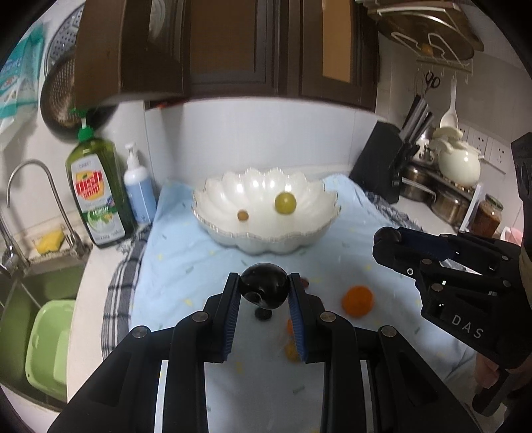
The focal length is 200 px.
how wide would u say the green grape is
4.8 cm
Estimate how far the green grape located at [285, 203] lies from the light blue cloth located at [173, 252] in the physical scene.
24.7 cm
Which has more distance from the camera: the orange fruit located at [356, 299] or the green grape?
The green grape
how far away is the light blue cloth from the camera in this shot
34.4 cm
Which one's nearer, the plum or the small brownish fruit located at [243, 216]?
The plum
